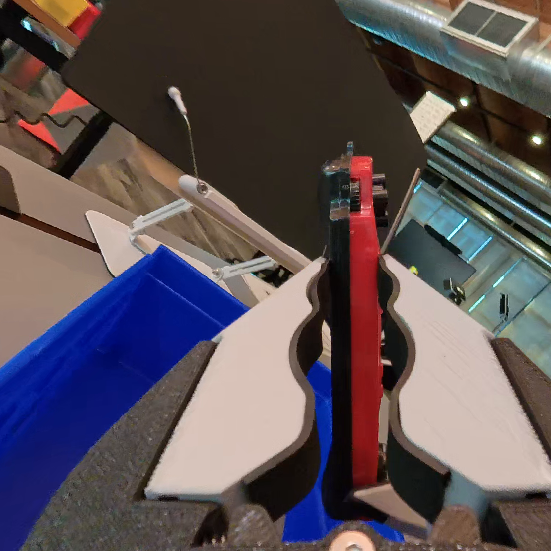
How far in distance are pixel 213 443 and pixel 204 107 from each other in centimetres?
42.6

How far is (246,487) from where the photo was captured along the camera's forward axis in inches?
2.54

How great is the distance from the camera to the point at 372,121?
0.586 m

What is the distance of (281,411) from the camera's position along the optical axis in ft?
0.250

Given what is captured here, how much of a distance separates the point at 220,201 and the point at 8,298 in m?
0.203

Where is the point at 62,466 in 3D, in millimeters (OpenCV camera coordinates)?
(-117, 110, 253)

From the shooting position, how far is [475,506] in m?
0.056

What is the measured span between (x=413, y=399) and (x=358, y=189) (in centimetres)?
8.9

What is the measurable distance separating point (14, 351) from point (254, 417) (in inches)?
11.30

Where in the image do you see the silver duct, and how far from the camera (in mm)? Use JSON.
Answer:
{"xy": [524, 65], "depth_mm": 2706}

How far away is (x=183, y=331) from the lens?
362mm

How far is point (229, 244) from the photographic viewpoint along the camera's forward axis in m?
4.090

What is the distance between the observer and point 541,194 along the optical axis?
4.472 m

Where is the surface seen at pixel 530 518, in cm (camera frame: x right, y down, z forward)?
(3.8, 3.6, 5.1)

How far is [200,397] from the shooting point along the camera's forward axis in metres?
0.083
